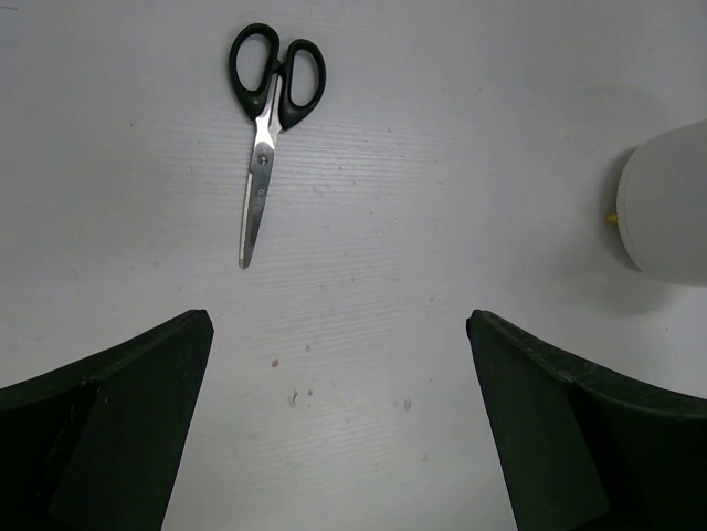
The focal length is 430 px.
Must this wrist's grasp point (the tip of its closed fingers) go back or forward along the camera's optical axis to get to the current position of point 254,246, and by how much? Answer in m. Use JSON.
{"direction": "forward", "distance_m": 0.134}

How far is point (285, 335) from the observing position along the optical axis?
29.2cm

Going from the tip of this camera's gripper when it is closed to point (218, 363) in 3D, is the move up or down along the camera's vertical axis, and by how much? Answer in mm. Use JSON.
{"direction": "down", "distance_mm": 42}

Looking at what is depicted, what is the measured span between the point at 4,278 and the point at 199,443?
14.4 centimetres

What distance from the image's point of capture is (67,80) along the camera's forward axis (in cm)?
24.4

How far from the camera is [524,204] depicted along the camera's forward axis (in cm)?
37.1

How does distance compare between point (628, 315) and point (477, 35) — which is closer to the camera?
point (477, 35)

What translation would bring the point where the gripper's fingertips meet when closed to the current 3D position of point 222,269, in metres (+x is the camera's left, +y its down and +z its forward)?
(0.080, -0.018, 0.127)

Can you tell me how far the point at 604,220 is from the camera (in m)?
0.409

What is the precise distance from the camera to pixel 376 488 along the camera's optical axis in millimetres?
318

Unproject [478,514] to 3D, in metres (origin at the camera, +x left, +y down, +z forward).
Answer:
(-0.101, 0.200, 0.353)

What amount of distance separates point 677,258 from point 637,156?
0.318ft

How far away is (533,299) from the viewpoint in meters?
0.375

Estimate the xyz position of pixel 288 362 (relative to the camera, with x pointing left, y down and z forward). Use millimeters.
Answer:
(46, 61, 293)

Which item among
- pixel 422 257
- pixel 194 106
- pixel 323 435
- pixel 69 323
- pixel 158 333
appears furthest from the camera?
pixel 422 257

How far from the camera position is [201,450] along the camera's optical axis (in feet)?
0.890

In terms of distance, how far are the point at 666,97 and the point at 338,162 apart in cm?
37.7

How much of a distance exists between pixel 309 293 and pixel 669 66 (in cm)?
45.1

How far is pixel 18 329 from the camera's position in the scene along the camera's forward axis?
235mm

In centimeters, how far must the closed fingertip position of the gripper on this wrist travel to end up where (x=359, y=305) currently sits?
16.4

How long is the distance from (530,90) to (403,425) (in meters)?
0.302

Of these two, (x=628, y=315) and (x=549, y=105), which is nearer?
(x=549, y=105)

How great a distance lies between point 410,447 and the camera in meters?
0.328

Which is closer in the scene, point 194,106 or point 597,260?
point 194,106

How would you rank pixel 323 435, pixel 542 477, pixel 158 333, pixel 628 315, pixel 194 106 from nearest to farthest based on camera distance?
pixel 542 477
pixel 158 333
pixel 194 106
pixel 323 435
pixel 628 315

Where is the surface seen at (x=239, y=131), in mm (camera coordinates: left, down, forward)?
(76, -91, 280)

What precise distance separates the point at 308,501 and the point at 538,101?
1.226ft
